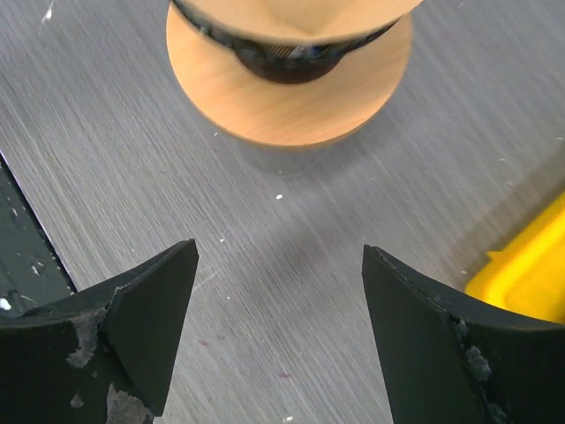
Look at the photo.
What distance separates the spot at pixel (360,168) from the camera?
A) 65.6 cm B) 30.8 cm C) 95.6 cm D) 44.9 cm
B
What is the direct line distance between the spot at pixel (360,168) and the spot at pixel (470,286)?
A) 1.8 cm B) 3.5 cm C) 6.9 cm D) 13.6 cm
D
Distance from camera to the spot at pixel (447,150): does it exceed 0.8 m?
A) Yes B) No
B
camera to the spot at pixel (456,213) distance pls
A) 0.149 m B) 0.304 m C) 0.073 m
B
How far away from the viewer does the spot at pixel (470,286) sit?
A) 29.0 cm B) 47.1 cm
A
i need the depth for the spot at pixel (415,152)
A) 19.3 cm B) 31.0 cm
B
